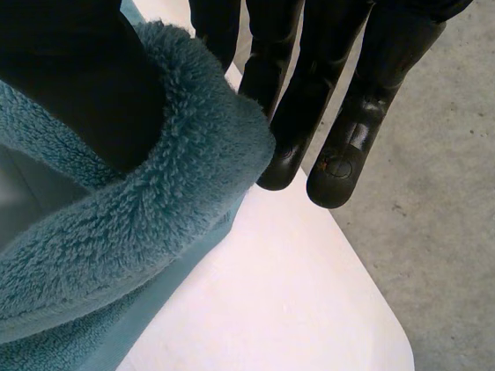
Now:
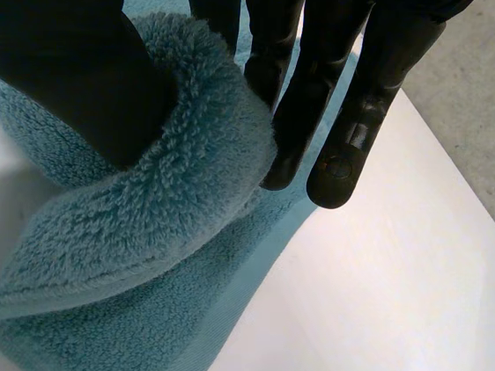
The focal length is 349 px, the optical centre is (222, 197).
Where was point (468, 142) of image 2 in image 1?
[357, 221]
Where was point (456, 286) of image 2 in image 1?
[348, 366]
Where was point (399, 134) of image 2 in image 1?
[298, 212]
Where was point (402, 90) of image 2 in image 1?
[302, 170]
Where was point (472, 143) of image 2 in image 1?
[360, 222]
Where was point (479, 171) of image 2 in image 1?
[367, 247]
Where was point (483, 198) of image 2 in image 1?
[371, 271]
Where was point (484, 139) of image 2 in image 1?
[370, 219]
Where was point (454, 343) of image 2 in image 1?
out of view
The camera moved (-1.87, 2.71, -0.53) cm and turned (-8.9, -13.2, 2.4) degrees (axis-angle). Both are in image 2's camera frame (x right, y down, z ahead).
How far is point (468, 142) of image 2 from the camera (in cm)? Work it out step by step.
In image 1: (357, 221)
Lens distortion: small
Corrected for the turn = (357, 221) rotated by (8.9, 13.2, -2.4) degrees = (461, 158)
Shift in y = 158 − 142 = 16 px
Pixels from centre = 158 − 197 = -39 px
Depth = (focal length × move down − pixels from centre × move ahead) / shift = (349 × 2.71 − (-39) × (-0.53)) / 16 = (945.79 − 20.67) / 16 = 925.12 / 16 = 57.8 cm
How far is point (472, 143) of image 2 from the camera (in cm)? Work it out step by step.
In image 1: (360, 222)
Lens distortion: small
Corrected for the turn = (360, 222) rotated by (8.9, 13.2, -2.4) degrees = (465, 159)
Shift in y = 159 − 143 = 16 px
Pixels from centre = 159 − 197 = -38 px
Depth = (focal length × move down − pixels from centre × move ahead) / shift = (349 × 2.71 − (-38) × (-0.53)) / 16 = (945.79 − 20.14) / 16 = 925.65 / 16 = 57.9 cm
